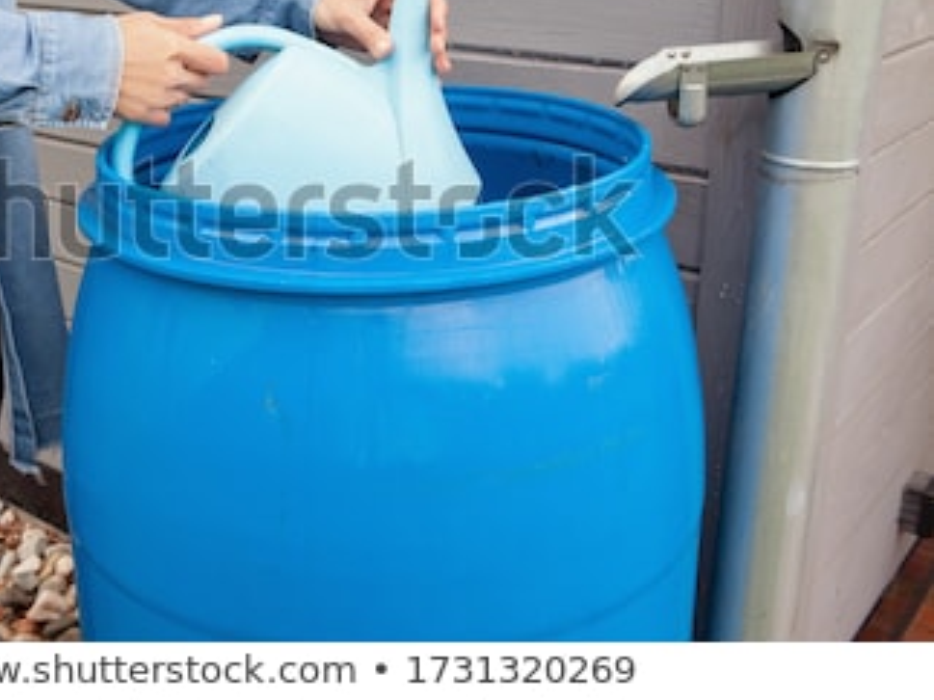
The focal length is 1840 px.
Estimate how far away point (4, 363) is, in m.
2.095
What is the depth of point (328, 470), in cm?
163.5
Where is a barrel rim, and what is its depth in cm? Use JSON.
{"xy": [397, 235], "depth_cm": 158.7}
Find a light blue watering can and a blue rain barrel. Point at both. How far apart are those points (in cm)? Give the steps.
Light blue watering can: pixel (336, 105), depth ≈ 171.0 cm
Blue rain barrel: pixel (388, 400), depth ≈ 161.8 cm
Gap in the image plane ≈ 26.9 cm
Depth gap = 171.0 − 161.8 = 9.2 cm
Total distance = √(gap in the image plane² + depth gap²) = √(26.9² + 9.2²) = 28.4 cm
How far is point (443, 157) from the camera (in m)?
1.746
